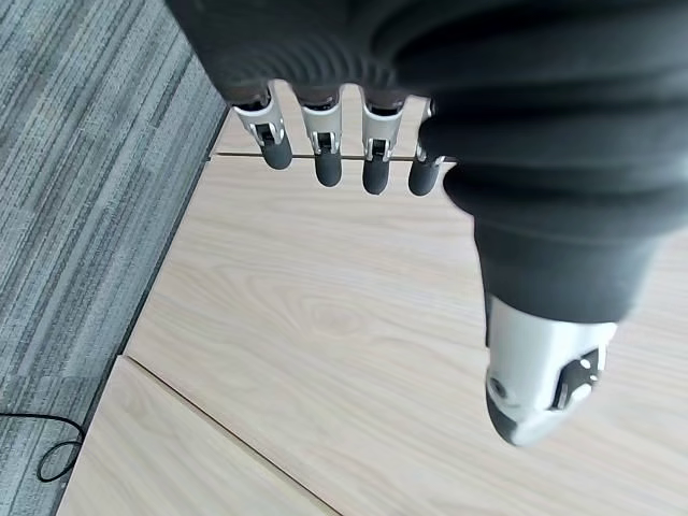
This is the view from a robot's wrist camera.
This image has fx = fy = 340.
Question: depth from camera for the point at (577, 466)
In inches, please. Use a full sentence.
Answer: Along the camera's viewing axis, the point at (577, 466) is 10.8in out.

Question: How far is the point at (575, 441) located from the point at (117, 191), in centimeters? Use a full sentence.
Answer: A straight line from the point at (575, 441) to the point at (117, 191) would be 74.7cm long.

